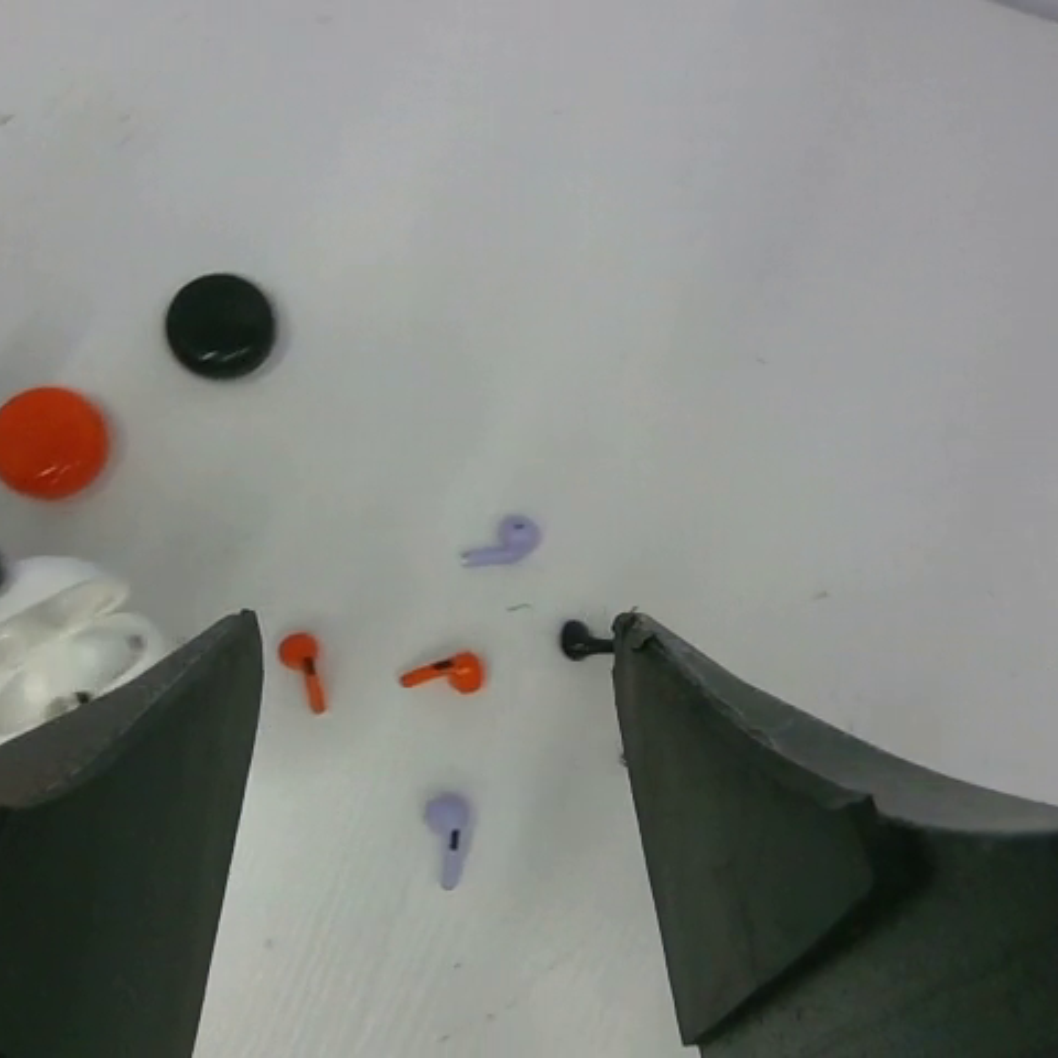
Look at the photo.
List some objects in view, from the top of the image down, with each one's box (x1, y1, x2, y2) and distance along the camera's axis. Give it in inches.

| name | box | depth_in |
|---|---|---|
| black round disc | [165, 273, 276, 379] | 14.5 |
| purple plastic pin | [461, 514, 542, 566] | 13.8 |
| orange plastic pin | [278, 633, 328, 714] | 13.4 |
| orange plastic pin | [399, 652, 485, 694] | 13.2 |
| purple plastic pin | [425, 794, 472, 890] | 12.8 |

